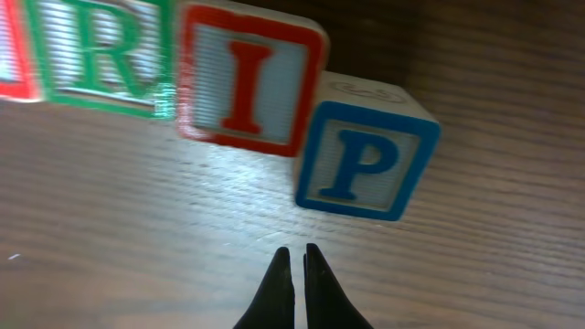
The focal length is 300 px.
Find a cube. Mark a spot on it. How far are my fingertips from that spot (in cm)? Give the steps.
Where the fingertips would meet: at (289, 272), depth: about 9.5 cm
Cube: at (102, 37), depth: about 5.9 cm
Ahead = object depth - fingertip depth = 5.9 - 9.5 = -3.6 cm
Right of the fingertips: about -3.7 cm
Down from the fingertips: about -6.0 cm
Distance = sqrt(ahead^2 + right^2 + down^2) = sqrt((-3.6)^2 + (-3.7)^2 + (-6.0)^2) = 7.9 cm
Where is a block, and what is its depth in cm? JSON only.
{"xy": [375, 132], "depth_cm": 6.9}
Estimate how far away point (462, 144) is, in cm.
10.2
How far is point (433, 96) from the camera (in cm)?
9.4
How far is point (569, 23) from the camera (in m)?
0.08
